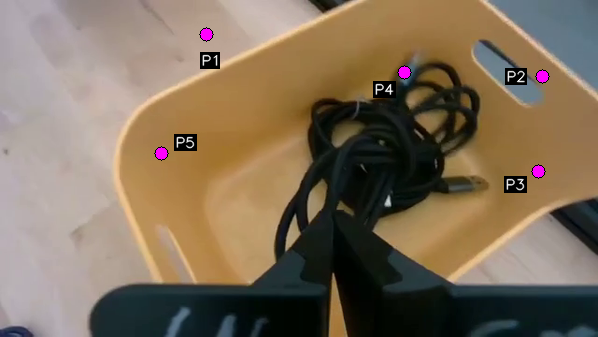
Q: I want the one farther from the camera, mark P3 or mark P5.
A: mark P3
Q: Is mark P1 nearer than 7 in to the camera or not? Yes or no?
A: No.
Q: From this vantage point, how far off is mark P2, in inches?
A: 6.0
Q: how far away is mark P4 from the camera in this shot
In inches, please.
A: 8.0
